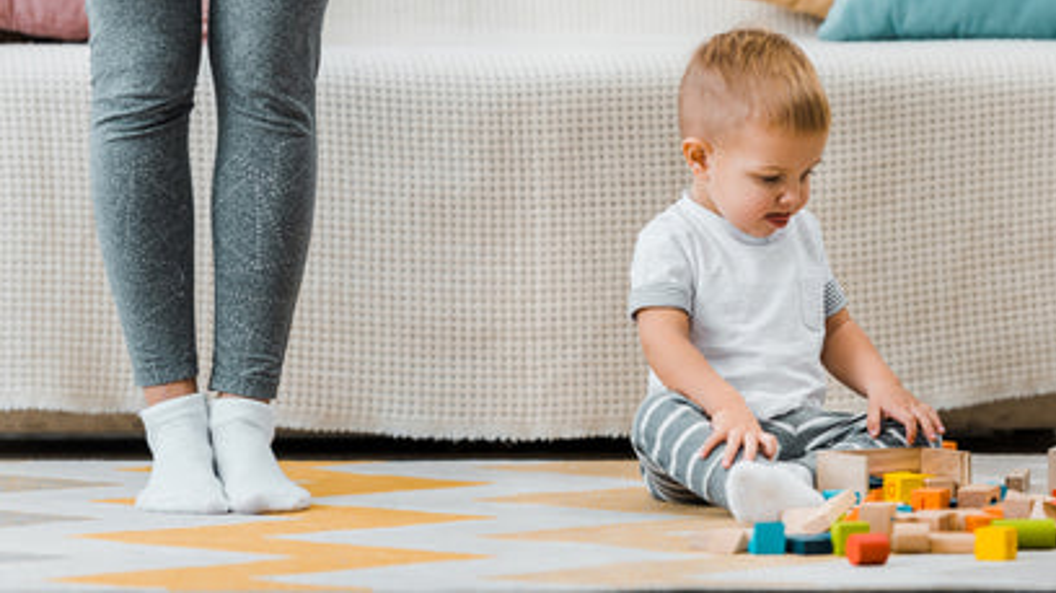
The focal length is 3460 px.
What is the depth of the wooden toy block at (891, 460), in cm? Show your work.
Endpoints: (815, 473), (971, 466)
Physical size ≈ 15.0 cm
Size in the image = √((971 − 815)² + (473 − 466)²) = 156 px
Distance = focal length × physical size ÷ size in the image = 3460 × 15.0 ÷ 156 = 332.7 cm
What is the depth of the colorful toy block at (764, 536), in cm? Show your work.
Endpoints: (747, 542), (787, 542)
Physical size ≈ 3.4 cm
Size in the image = 787 − 747 = 40 px
Distance = focal length × physical size ÷ size in the image = 3460 × 3.4 ÷ 40 = 294.1 cm
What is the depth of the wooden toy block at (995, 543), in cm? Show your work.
Endpoints: (973, 543), (1017, 543)
Physical size ≈ 3.8 cm
Size in the image = 1017 − 973 = 44 px
Distance = focal length × physical size ÷ size in the image = 3460 × 3.8 ÷ 44 = 298.8 cm
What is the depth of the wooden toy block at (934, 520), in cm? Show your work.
Endpoints: (915, 520), (961, 517)
Physical size ≈ 4.1 cm
Size in the image = √((961 − 915)² + (520 − 517)²) = 46 px
Distance = focal length × physical size ÷ size in the image = 3460 × 4.1 ÷ 46 = 308.4 cm
